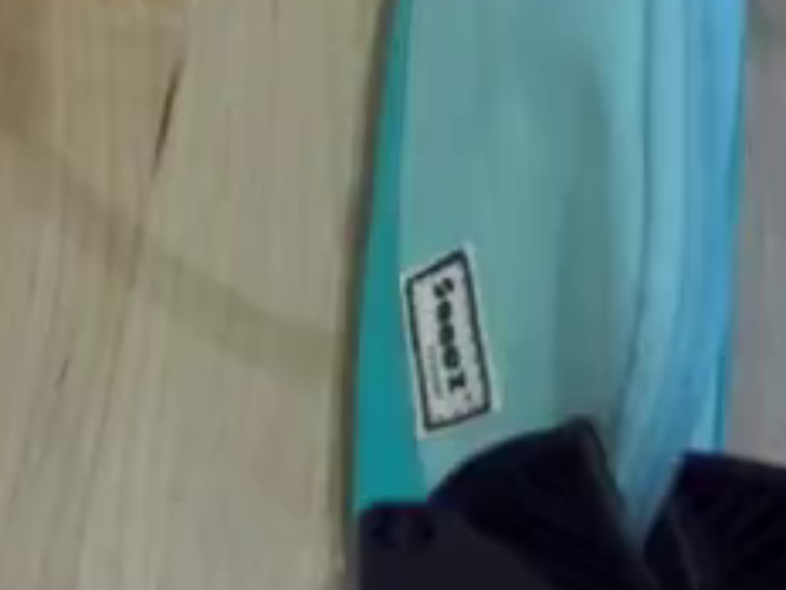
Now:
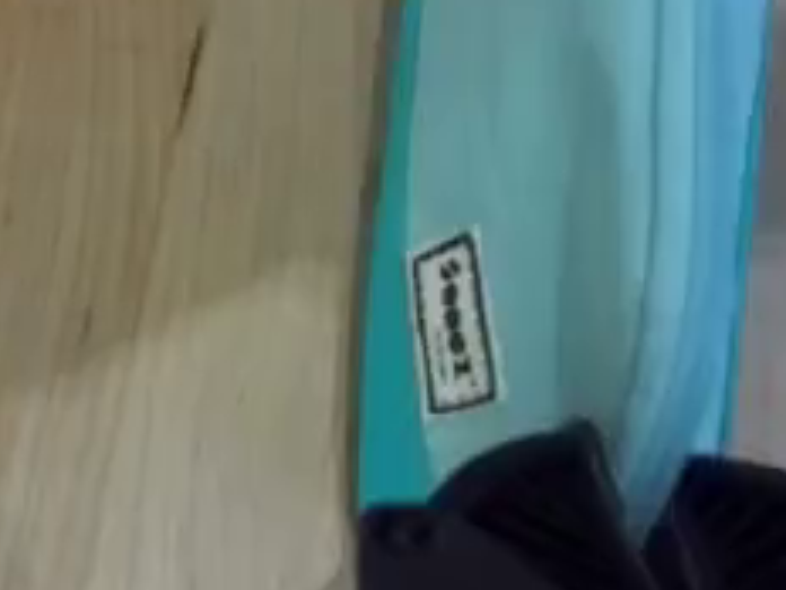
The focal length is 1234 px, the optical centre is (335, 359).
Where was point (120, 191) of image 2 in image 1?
[95, 236]
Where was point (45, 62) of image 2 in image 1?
[19, 108]
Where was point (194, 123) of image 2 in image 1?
[169, 166]
